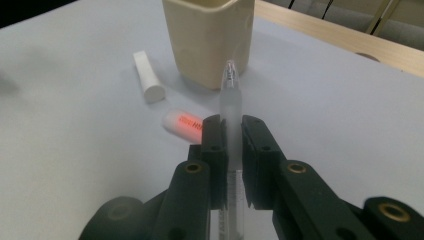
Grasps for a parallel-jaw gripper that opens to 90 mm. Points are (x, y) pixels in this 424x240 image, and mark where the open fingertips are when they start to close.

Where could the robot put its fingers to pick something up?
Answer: [[132, 83], [163, 73]]

